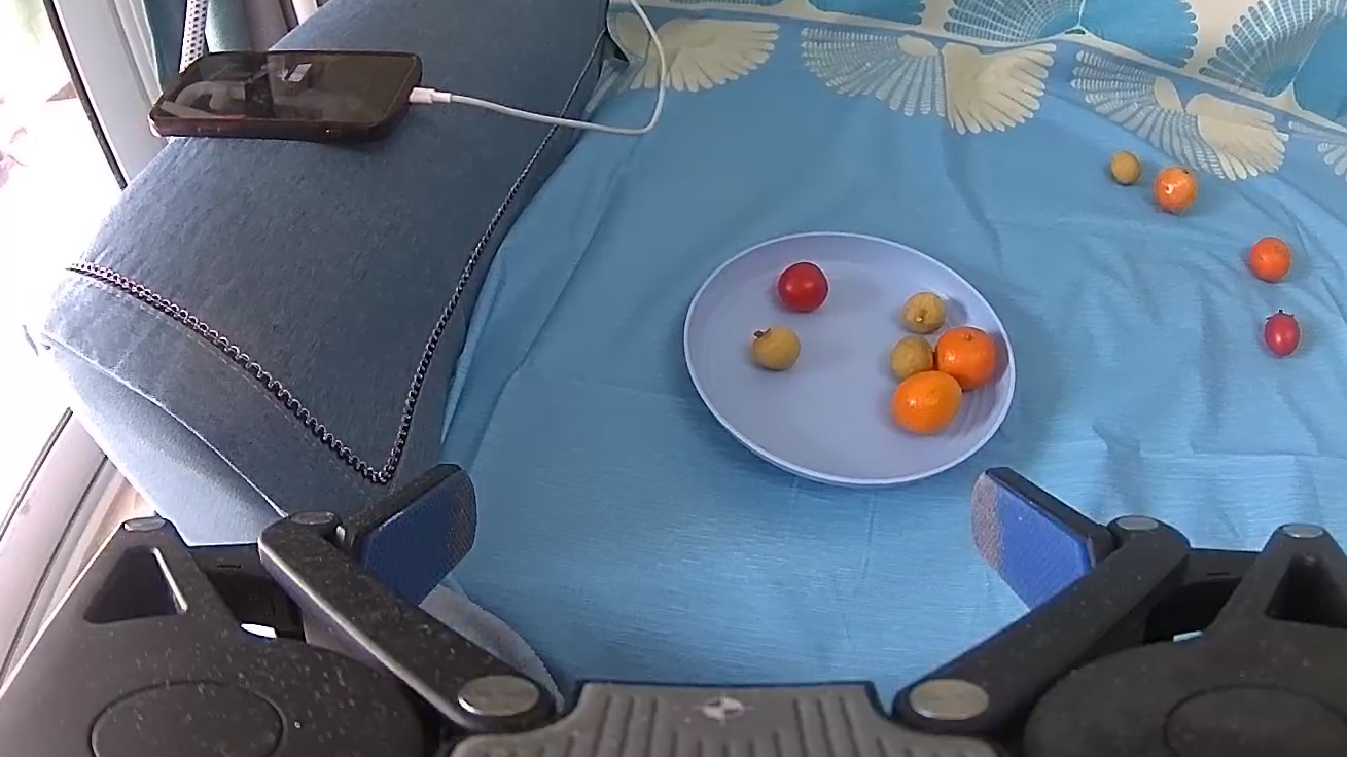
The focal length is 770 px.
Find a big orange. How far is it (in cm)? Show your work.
Location: (930, 397)
Edges: (927, 371), (927, 434)
Size in the image = 434 - 371 = 63 px
True size ~ 3.5 cm
Distance from the camera = focal length * true size / size in the image = 770 * 3.5 / 63 = 42.8 cm
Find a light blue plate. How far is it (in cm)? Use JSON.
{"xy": [821, 420], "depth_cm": 42.5}
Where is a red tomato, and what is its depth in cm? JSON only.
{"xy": [804, 285], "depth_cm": 47.7}
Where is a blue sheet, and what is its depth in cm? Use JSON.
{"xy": [638, 545], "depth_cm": 37.1}
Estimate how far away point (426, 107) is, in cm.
40.6
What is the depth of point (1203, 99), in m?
0.683
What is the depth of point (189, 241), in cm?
29.1
